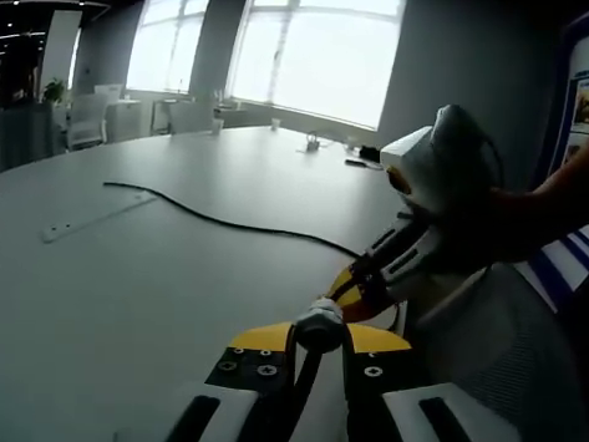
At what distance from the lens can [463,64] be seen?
5.558 feet

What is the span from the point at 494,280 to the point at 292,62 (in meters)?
2.999

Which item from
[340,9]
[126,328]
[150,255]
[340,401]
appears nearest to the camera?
[340,401]

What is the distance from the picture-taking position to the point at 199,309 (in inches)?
12.54

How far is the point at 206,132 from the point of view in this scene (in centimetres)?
141.3

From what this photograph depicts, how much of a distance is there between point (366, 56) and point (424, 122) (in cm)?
90.3

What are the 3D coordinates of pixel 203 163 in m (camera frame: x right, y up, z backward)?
(-0.323, 0.197, -0.876)

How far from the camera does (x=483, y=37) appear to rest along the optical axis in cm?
149.2

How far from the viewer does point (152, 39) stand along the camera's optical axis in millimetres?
3402

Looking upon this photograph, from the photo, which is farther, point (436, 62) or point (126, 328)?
point (436, 62)

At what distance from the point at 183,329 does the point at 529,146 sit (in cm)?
272.0

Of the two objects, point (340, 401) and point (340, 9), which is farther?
point (340, 9)

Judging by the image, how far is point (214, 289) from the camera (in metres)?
0.358

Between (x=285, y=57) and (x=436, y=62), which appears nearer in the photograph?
(x=436, y=62)

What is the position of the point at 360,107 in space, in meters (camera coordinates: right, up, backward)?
(0.654, 1.144, -2.427)

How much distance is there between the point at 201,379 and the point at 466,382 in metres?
0.284

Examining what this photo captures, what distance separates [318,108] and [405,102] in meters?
0.943

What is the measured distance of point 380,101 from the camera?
2.308 meters

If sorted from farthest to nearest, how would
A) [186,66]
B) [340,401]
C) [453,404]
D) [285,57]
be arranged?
[186,66] > [285,57] > [340,401] > [453,404]

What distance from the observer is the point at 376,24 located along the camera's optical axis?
202.6cm

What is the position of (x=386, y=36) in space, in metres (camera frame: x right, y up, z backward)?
(0.881, 1.830, -2.031)

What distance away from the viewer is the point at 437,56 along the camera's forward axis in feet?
5.889

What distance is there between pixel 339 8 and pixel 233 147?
228.2 cm
